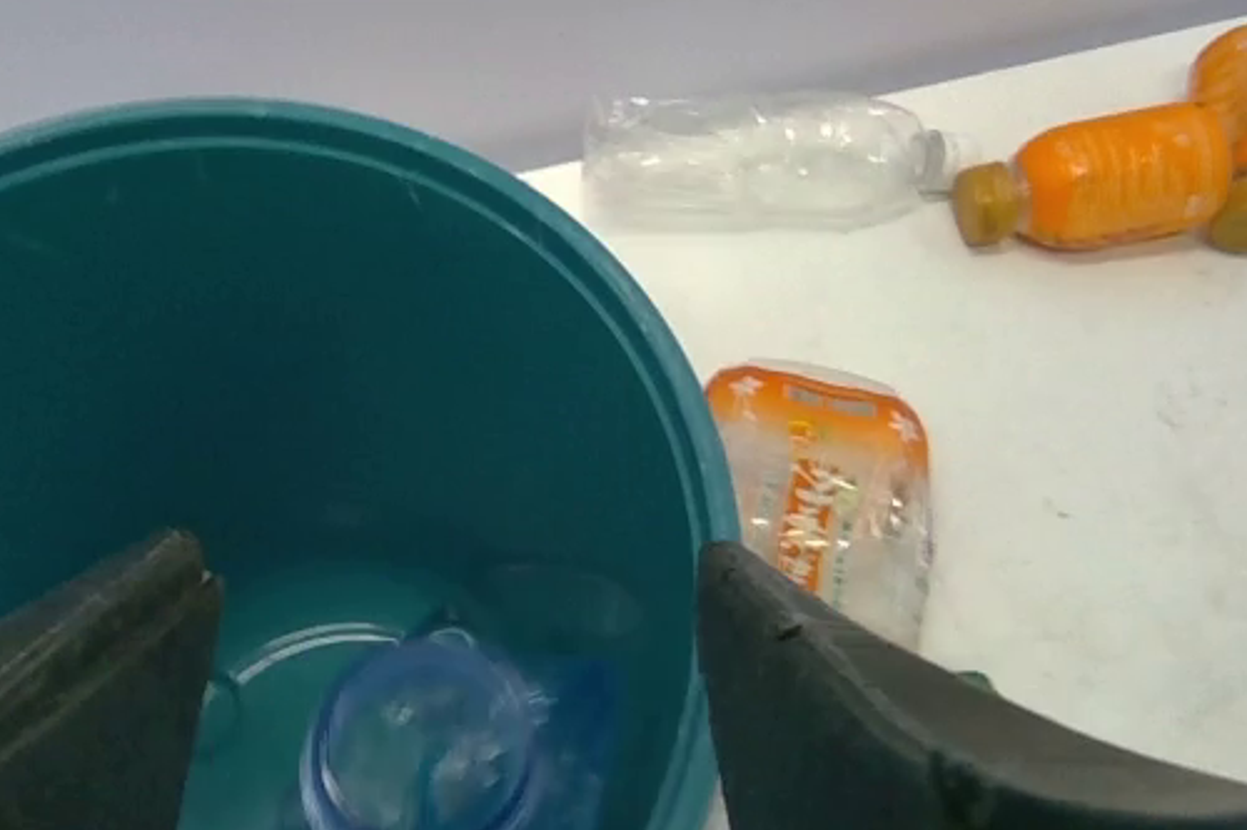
Input: Jaw opening for the orange label @ x=1123, y=173, in inches?
Output: ~2.4 inches.
